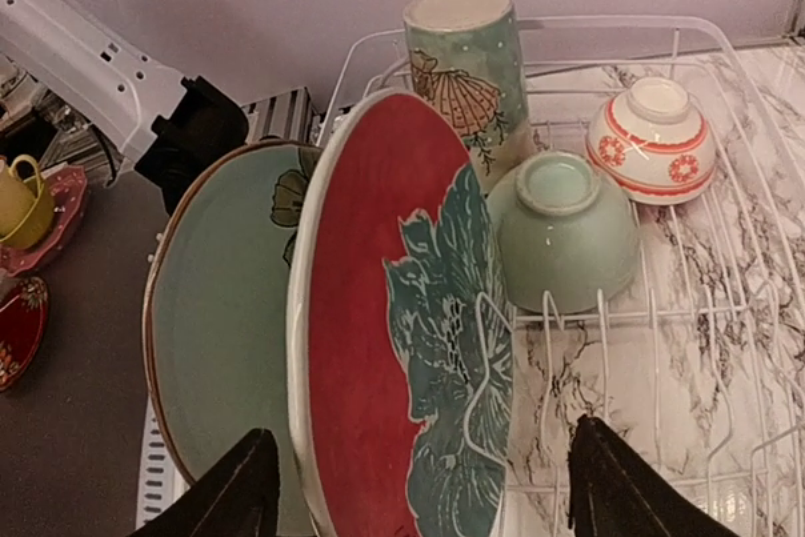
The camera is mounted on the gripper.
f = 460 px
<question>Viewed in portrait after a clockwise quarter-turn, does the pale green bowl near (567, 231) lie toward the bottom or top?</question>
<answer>bottom</answer>
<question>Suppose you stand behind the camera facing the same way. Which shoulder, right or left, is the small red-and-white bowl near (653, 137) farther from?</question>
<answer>left</answer>
